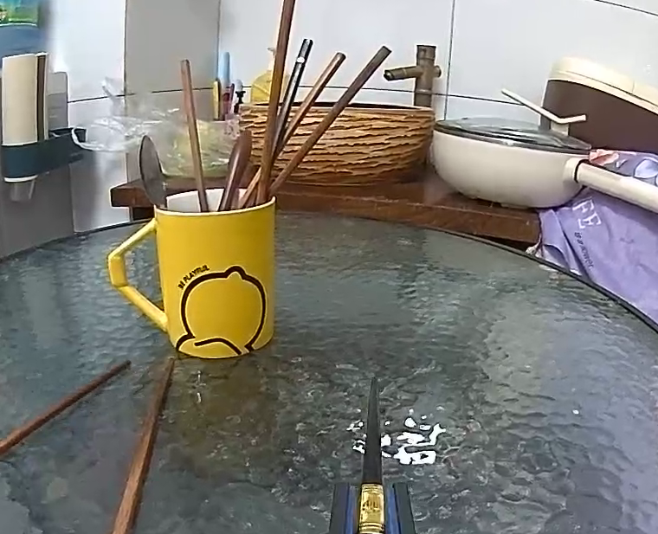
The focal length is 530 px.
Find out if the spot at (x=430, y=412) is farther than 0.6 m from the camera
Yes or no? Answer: No.
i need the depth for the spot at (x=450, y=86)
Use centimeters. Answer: Roughly 121.4 cm.
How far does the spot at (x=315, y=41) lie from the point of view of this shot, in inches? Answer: I'd estimate 49.8 in.
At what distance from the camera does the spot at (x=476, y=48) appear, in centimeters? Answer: Looks like 116.8 cm.
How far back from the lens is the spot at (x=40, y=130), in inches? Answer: The camera is 33.8 in from the spot at (x=40, y=130).
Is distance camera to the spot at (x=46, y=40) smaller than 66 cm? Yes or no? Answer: No.
